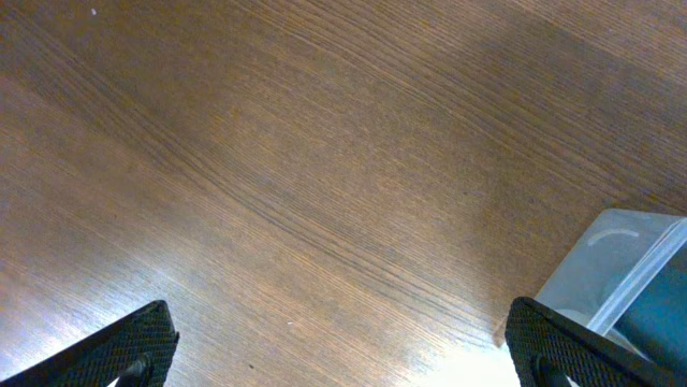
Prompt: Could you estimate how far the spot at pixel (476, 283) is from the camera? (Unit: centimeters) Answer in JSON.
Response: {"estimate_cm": 31.4}

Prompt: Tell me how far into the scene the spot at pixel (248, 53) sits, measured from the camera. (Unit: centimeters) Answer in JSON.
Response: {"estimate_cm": 32.4}

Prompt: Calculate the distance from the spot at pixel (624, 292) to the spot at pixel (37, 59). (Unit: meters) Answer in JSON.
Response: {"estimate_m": 0.542}

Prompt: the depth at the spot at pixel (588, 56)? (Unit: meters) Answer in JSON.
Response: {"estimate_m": 0.284}

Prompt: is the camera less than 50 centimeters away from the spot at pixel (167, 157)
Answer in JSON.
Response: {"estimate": true}

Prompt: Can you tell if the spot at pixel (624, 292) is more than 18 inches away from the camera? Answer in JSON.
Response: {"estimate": false}

